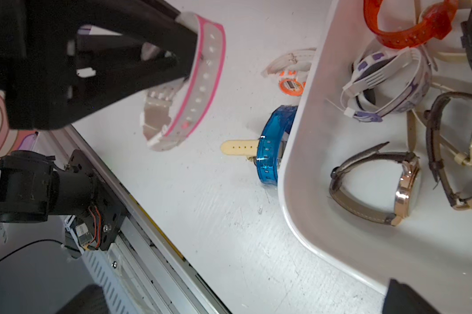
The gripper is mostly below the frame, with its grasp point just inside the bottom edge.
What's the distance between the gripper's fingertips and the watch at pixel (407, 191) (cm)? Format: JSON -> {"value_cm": 17.4}
